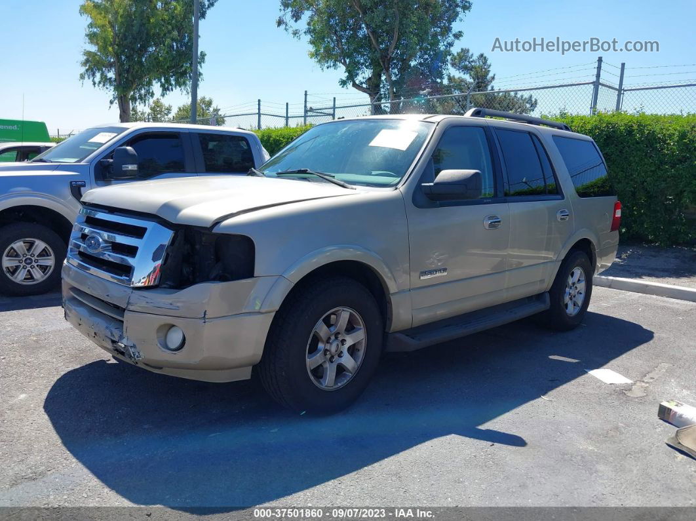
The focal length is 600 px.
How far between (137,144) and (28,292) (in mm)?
2097

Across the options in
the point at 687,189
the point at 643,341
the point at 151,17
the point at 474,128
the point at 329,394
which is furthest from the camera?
the point at 151,17

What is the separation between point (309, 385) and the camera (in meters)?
3.55

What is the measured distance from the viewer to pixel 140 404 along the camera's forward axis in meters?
3.82

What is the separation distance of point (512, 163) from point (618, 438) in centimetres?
241

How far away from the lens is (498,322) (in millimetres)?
4793

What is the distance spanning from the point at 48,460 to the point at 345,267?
1.99 metres

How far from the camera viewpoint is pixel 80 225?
406 centimetres

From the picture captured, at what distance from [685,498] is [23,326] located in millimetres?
5319

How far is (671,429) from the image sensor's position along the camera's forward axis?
149 inches

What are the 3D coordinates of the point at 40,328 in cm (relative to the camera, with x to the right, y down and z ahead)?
(-279, 61, 541)

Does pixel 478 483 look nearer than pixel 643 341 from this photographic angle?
Yes

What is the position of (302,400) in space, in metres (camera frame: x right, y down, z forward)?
(-0.27, 0.83, 3.54)

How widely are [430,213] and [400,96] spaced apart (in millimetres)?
18080

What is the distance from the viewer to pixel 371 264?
12.4 feet

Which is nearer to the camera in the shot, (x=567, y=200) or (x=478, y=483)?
(x=478, y=483)

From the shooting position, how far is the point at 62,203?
6.65 m

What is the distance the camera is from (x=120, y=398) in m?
3.90

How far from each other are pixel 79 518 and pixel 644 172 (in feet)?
30.7

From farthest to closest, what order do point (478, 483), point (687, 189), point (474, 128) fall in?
point (687, 189) > point (474, 128) > point (478, 483)

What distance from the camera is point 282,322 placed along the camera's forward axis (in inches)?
134

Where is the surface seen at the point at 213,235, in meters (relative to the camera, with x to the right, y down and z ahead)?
(-0.74, -0.14, 3.29)

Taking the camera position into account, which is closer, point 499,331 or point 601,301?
point 499,331
